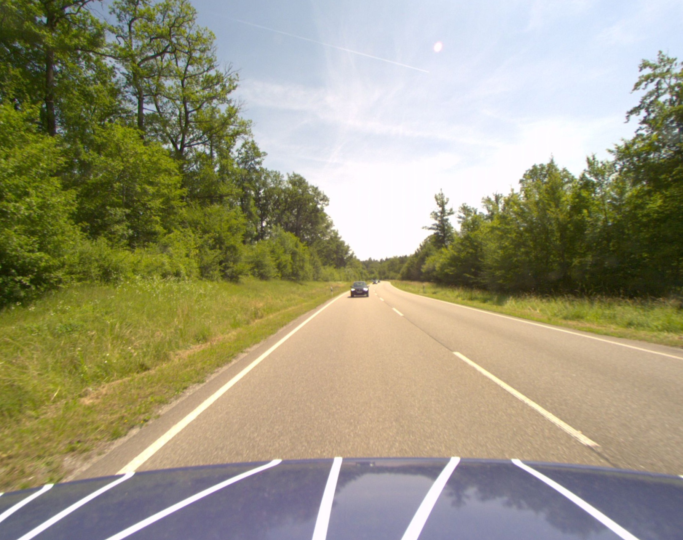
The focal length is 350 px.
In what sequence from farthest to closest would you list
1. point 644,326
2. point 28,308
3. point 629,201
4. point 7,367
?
point 629,201 > point 644,326 > point 28,308 > point 7,367

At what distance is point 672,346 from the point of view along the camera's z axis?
7520 mm

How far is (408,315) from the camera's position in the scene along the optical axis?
626 inches

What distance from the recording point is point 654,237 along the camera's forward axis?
55.4 ft

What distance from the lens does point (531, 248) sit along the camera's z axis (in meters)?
24.3

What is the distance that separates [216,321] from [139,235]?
13806 millimetres

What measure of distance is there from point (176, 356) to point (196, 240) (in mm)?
18066

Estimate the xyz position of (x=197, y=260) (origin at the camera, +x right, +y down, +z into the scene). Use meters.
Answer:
(-9.71, -0.58, 23.20)

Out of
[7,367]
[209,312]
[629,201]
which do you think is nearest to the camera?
[7,367]

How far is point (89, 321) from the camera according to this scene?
9128mm

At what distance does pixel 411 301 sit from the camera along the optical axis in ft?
82.8

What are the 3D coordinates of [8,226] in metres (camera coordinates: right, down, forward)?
(-7.71, -0.98, 8.00)

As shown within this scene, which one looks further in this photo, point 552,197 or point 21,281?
point 552,197

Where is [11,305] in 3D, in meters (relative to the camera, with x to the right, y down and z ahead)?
(-8.46, 0.92, 8.79)

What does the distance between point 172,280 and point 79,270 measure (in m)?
5.82

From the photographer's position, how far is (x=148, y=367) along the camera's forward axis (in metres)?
7.30

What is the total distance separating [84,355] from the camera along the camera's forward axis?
259 inches

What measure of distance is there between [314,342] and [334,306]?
12660 mm

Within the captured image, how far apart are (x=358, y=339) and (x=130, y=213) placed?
54.6 feet

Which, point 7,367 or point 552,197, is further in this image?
point 552,197

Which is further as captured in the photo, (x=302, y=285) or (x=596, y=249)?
(x=302, y=285)

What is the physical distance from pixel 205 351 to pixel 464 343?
683cm

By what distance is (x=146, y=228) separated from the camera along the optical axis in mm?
23302
